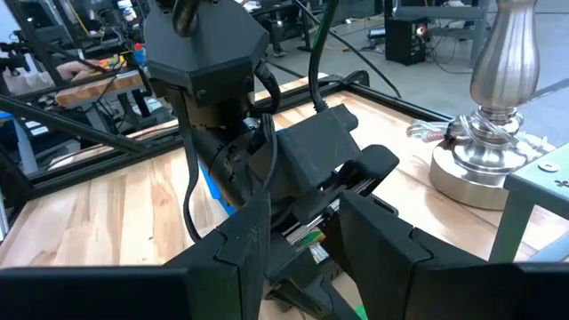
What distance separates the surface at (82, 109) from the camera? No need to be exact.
148 centimeters

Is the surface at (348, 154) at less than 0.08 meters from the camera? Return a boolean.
false

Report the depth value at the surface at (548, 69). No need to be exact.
255 centimeters

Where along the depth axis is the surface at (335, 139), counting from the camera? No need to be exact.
16 centimeters

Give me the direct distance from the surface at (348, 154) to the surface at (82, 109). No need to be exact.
171 centimeters

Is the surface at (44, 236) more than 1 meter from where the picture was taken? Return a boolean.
false

